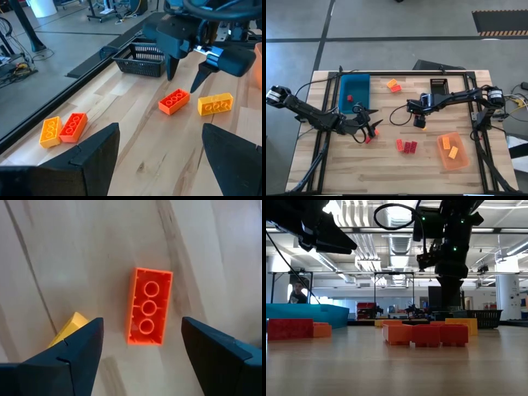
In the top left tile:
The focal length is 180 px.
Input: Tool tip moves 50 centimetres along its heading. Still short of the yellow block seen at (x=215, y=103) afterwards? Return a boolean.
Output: False
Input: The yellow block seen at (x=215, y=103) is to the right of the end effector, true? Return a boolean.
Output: True
